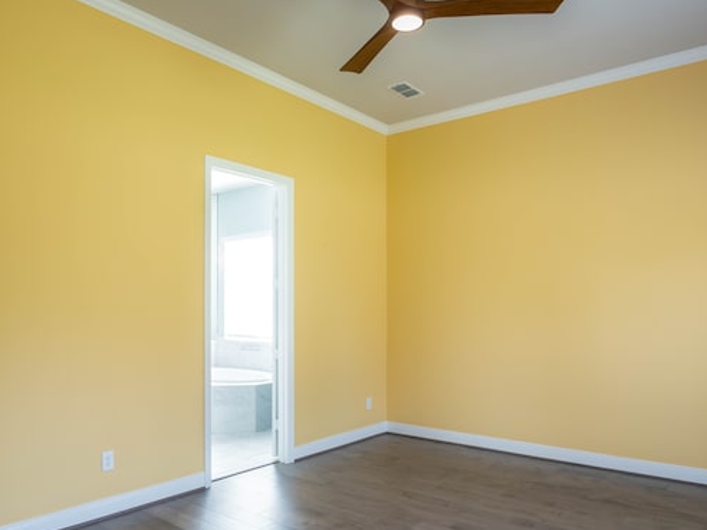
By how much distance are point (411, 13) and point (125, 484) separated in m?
3.16

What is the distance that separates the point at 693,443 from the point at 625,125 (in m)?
2.41

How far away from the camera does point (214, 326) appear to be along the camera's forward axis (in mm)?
7423

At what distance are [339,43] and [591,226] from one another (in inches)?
96.3

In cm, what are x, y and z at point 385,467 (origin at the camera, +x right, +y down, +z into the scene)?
(26, 161, 420)

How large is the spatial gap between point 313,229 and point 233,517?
242cm

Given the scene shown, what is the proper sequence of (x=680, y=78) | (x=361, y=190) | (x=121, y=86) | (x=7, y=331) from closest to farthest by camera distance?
1. (x=7, y=331)
2. (x=121, y=86)
3. (x=680, y=78)
4. (x=361, y=190)

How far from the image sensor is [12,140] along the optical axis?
2790 mm

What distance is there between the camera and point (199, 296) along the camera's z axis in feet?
12.1

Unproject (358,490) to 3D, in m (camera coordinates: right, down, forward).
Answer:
(0.03, 1.57, 3.67)

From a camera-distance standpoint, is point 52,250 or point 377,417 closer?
point 52,250

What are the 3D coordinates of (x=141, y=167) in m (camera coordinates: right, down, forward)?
(-1.37, -0.63, 3.37)

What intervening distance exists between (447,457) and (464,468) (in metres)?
0.32

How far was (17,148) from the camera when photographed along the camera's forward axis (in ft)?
9.23

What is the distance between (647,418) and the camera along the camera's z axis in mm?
3987

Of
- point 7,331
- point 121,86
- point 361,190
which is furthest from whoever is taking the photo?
point 361,190

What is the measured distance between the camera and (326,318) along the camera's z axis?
4747mm

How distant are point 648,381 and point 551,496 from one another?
1.19m

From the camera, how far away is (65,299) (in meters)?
2.98

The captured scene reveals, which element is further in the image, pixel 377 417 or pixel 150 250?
pixel 377 417

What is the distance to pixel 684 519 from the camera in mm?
3196

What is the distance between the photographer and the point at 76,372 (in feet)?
9.87

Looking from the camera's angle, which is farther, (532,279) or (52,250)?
(532,279)
